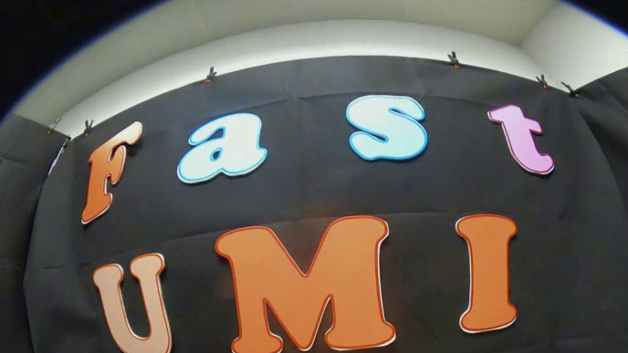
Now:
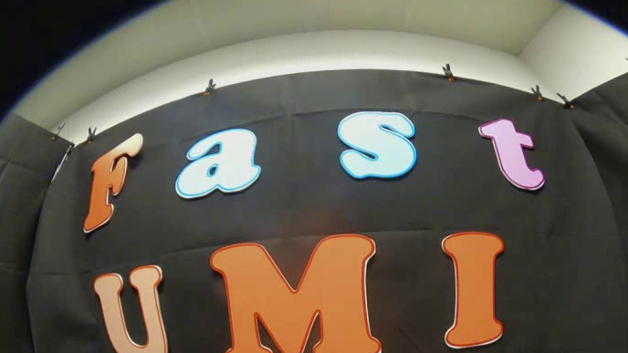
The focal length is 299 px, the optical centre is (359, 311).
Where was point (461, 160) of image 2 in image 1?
[471, 144]
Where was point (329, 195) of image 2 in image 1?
[338, 177]
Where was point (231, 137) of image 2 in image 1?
[235, 121]
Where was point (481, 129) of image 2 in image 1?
[490, 114]
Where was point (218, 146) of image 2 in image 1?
[221, 130]
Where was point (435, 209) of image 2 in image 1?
[447, 191]
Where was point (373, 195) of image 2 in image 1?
[384, 177]
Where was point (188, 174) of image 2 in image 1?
[190, 159]
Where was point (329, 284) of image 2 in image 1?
[341, 267]
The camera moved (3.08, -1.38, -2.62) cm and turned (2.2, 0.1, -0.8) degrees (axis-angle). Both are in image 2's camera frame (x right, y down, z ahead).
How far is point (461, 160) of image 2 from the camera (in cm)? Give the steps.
Match in image 1: (471, 144)
Lens distortion: too large to triangulate
Depth by eye ~ 73.6 cm
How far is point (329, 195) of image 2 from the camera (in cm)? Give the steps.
Match in image 1: (338, 177)
Lens distortion: too large to triangulate
Depth by eye ~ 72.9 cm
